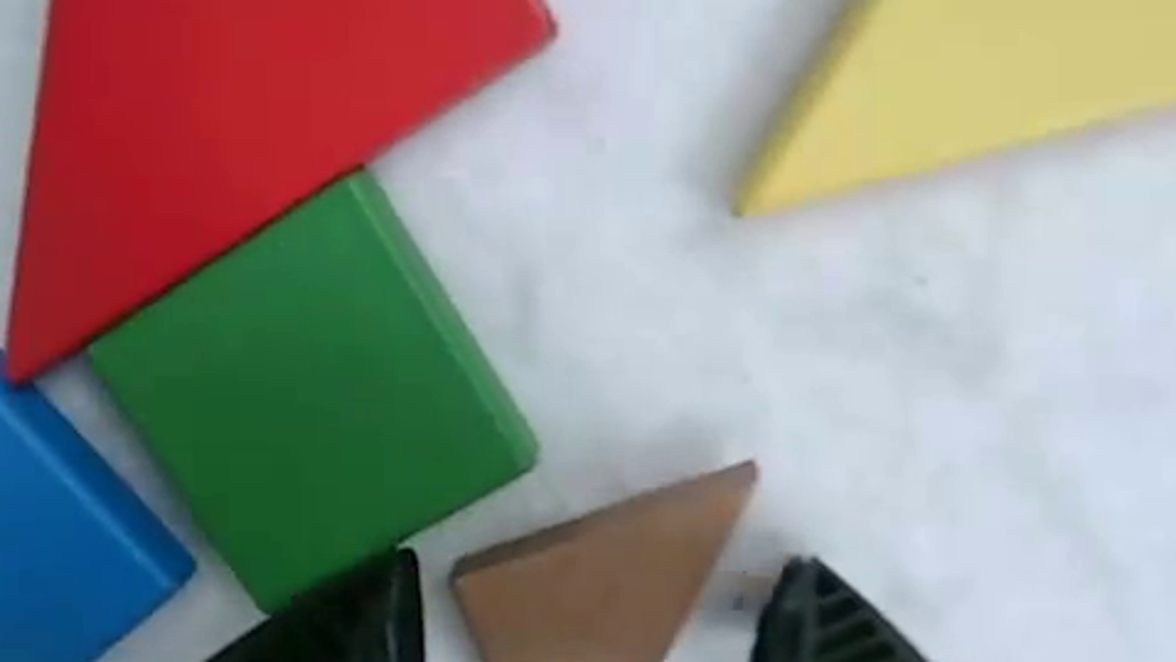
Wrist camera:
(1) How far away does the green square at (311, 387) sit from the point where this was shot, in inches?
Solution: 5 inches
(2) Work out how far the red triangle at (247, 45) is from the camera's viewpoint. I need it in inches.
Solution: 4 inches
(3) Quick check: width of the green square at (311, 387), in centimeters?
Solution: 4 centimeters
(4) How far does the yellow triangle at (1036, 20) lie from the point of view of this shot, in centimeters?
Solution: 10 centimeters
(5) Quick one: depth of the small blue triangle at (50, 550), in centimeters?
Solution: 13 centimeters
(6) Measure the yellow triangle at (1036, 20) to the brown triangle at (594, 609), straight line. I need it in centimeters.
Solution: 7 centimeters
